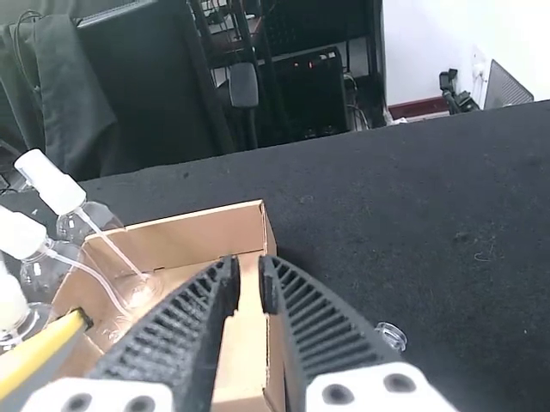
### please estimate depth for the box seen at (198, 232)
31 centimetres.

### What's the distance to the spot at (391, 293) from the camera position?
26 centimetres.

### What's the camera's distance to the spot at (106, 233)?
28 centimetres.

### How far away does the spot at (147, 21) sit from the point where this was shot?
49 centimetres.

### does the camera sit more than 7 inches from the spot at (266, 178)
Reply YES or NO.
YES.

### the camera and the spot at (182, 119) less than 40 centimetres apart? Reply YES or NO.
NO.

